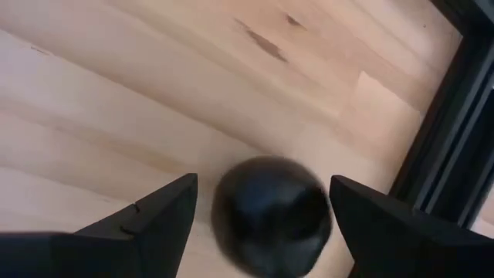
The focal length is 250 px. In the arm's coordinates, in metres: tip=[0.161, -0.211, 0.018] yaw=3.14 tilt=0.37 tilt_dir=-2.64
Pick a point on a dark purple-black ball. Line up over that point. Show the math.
Dark purple-black ball: pixel (269, 216)
Spot straight below the gripper: (269, 183)
Gap right in the picture ≈ -0.003 m
Gap up in the picture ≈ -0.012 m
Picture right, in the arm's axes = (cos(yaw), sin(yaw)) = (cos(3.14), sin(3.14)) = (-1.000, 0.002)
Picture up, in the arm's axes = (-sin(yaw), cos(yaw)) = (-0.002, -1.000)
Move = gap right × picture right + gap up × picture up = -0.003 × (-1.000, 0.002) + (-0.012) × (-0.002, -1.000) = (0.003, 0.012) m
Goal = tip + move = (0.161, -0.211) + (0.003, 0.012) = (0.164, -0.199) m
Length of the move = √(0.003² + 0.012²) = 0.012 m
Already lined up (within 0.02 m)? 0.012 < 0.02, so yes
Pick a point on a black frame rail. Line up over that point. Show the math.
Black frame rail: pixel (455, 132)
Spot straight below the gripper: (269, 183)
Gap right in the picture ≈ 0.162 m
Gap up in the picture ≈ 0.010 m
Picture right, in the arm's axes = (cos(yaw), sin(yaw)) = (cos(3.14), sin(3.14)) = (-1.000, 0.002)
Picture up, in the arm's axes = (-sin(yaw), cos(yaw)) = (-0.002, -1.000)
Move = gap right × picture right + gap up × picture up = 0.162 × (-1.000, 0.002) + 0.010 × (-0.002, -1.000) = (-0.162, -0.010) m
Goal = tip + move = (0.161, -0.211) + (-0.162, -0.010) = (-0.001, -0.221) m
Length of the move = √((-0.162)² + (-0.010)²) = 0.162 m
Already lined up (within 0.02 m)? 0.162 ≥ 0.02, so no
